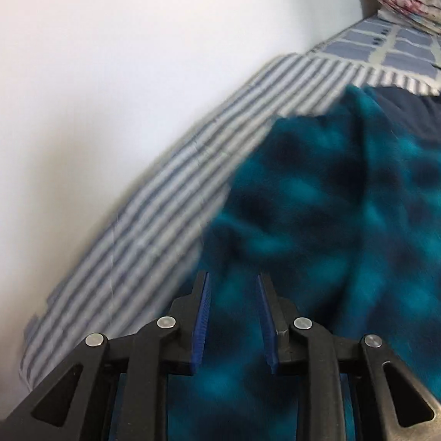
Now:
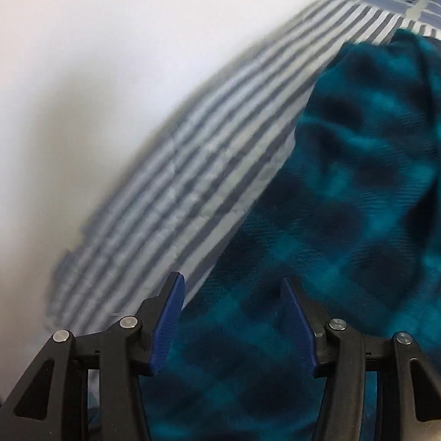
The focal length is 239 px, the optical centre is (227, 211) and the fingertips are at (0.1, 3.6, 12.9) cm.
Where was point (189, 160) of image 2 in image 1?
[124, 252]
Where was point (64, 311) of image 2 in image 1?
[31, 368]
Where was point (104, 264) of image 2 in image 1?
[60, 335]
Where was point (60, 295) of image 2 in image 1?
[29, 354]
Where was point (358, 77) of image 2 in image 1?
[278, 163]
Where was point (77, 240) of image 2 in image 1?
[43, 308]
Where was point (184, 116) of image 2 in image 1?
[124, 207]
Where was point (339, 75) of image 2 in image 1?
[258, 164]
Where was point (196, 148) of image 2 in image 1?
[130, 242]
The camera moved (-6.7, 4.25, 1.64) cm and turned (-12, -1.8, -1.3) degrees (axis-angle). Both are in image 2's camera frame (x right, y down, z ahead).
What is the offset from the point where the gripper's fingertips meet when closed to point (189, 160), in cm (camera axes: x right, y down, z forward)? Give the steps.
Same point in image 1: (124, 252)
Lens distortion: too large to triangulate
Depth: about 22.9 cm
Right of the camera: about -3.8 cm
Down from the camera: about -5.0 cm
Offset = (right, down, depth) - fingertips = (-3.8, -5.0, 22.9) - (0.1, 3.6, 12.9) = (-3.9, -8.6, 10.0) cm
Is that point where the fingertips would close? no
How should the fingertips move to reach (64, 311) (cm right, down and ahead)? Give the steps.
Same point in image 1: (31, 368)
Lens distortion: too large to triangulate
Depth: about 22.3 cm
Right of the camera: about -20.0 cm
Down from the camera: about 12.3 cm
Offset = (right, down, depth) - fingertips = (-20.0, 12.3, 22.3) - (0.1, 3.6, 12.9) = (-20.1, 8.7, 9.4) cm
Is that point where the fingertips would close? no
